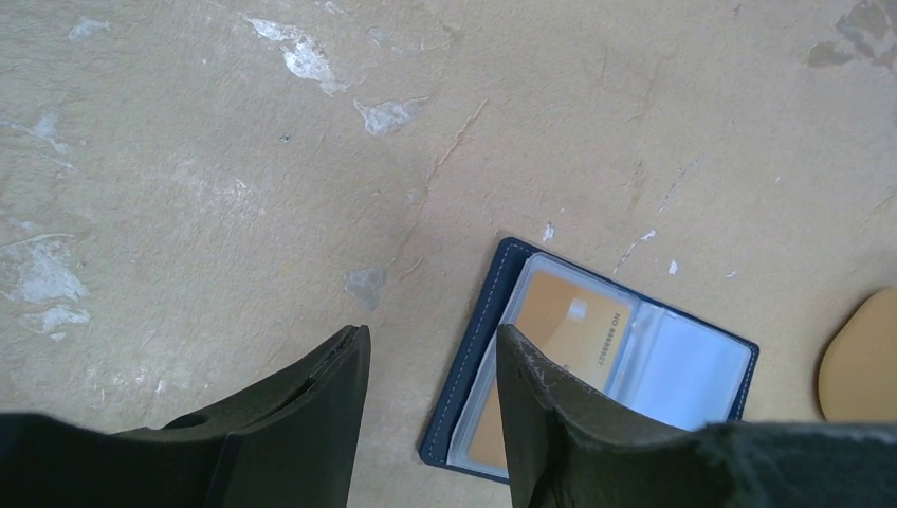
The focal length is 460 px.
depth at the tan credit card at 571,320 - 200 mm
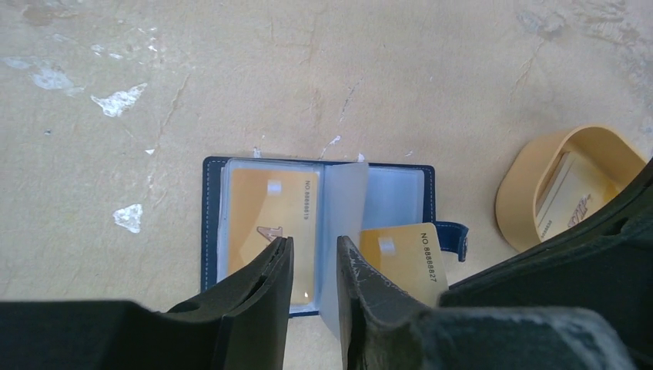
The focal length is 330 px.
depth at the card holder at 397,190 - 226 mm
